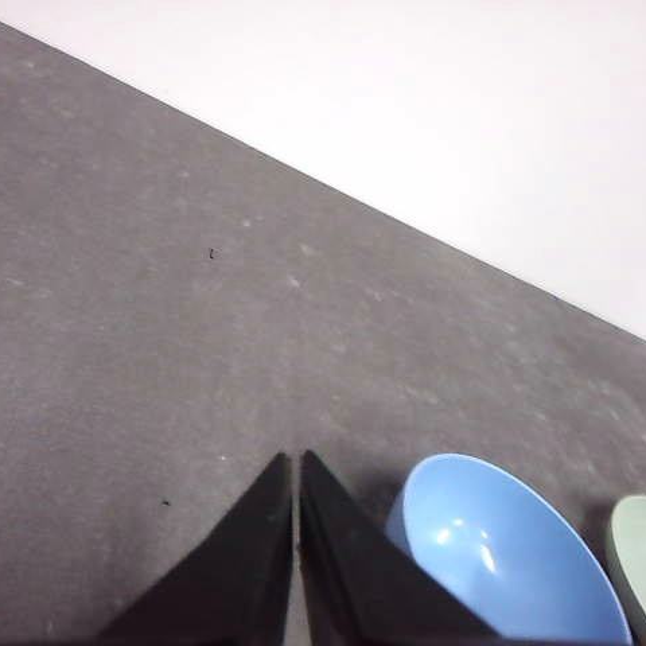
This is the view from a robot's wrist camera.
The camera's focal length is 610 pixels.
the blue bowl seen at (504, 559) depth: 35.7 cm.
the blue bowl seen at (504, 559) side relative to gripper (left/right): Right.
gripper line to the blue bowl seen at (504, 559), vertical (wrist cam): 18.3 cm down.
